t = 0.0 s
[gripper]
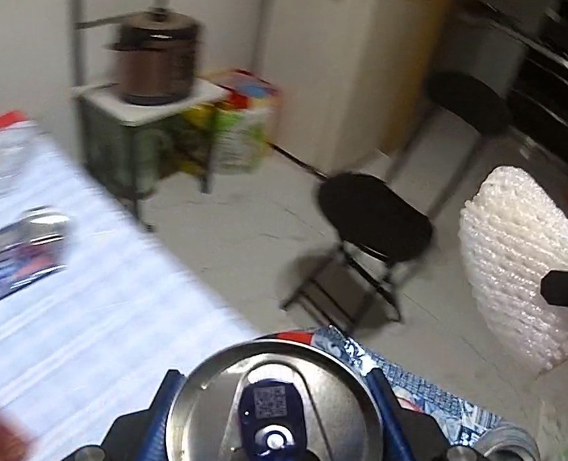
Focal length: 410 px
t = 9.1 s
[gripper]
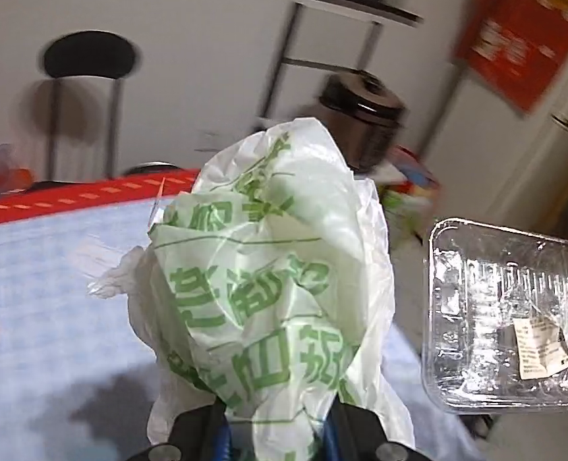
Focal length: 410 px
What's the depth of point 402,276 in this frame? approx. 5 ft
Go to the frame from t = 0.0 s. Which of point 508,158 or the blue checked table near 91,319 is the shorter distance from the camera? the blue checked table near 91,319
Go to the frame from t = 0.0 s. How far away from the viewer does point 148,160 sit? approx. 5 ft
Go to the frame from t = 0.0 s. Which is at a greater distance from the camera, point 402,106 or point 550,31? point 550,31
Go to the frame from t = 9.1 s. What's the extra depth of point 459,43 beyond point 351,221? approx. 5 ft
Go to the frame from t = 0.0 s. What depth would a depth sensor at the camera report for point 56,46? approx. 4 ft
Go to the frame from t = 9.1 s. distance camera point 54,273 approx. 1 ft
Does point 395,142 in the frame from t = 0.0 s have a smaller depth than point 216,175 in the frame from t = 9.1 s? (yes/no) no
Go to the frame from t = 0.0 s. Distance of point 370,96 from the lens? approx. 5 ft
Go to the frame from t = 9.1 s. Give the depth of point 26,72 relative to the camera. approx. 3 ft
